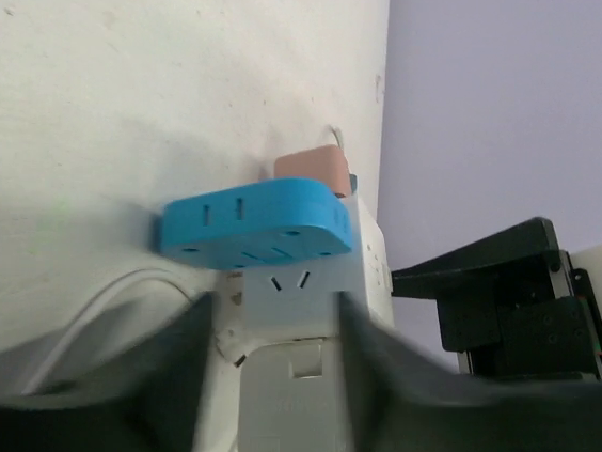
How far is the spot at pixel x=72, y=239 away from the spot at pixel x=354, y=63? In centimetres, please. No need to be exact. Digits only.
44
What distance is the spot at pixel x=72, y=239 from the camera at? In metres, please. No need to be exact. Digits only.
0.12
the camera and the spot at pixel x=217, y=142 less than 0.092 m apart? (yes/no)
no
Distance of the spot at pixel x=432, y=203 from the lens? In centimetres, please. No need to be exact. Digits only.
80
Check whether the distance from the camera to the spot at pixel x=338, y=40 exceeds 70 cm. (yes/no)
no
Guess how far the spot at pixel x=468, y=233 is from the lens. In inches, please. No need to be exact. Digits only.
31
